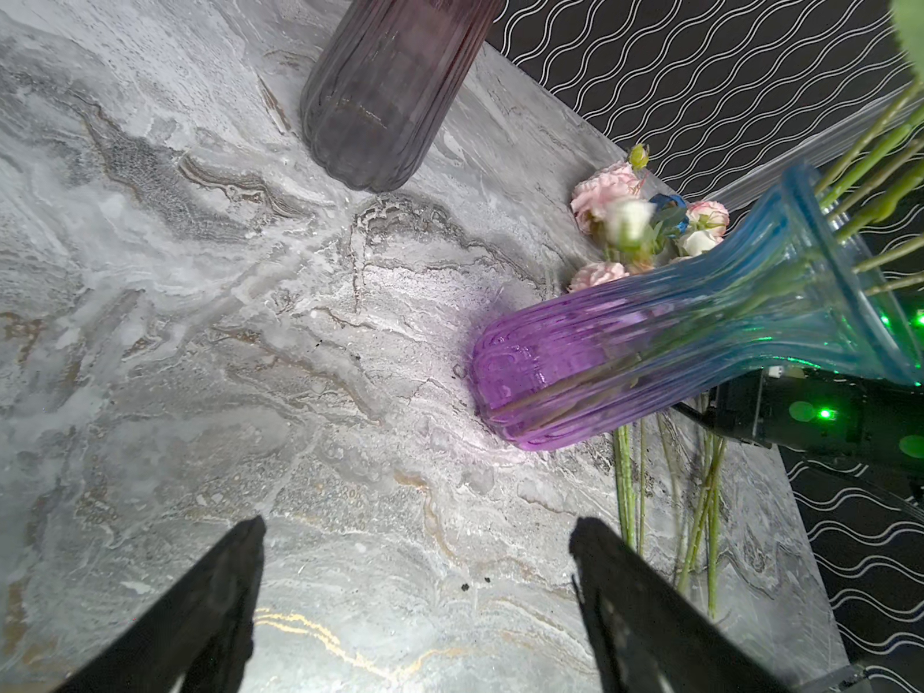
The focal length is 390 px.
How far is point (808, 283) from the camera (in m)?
0.149
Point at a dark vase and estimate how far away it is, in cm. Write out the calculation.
Location: (398, 56)
Opposite edges: (328, 43), (449, 105)
Size in pixels = sqrt((449 - 328)**2 + (105 - 43)**2) = 136 px
True size ~ 8.9 cm
Distance = focal length * true size / size in pixels = 390 * 8.9 / 136 = 25.5 cm
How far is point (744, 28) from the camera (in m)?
0.553
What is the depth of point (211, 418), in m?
0.209
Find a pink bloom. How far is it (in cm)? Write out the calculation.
Location: (613, 183)
Opposite edges: (574, 214), (634, 171)
Size in pixels = sqrt((634 - 574)**2 + (214 - 171)**2) = 74 px
True size ~ 10.1 cm
Distance = focal length * true size / size in pixels = 390 * 10.1 / 74 = 53.2 cm
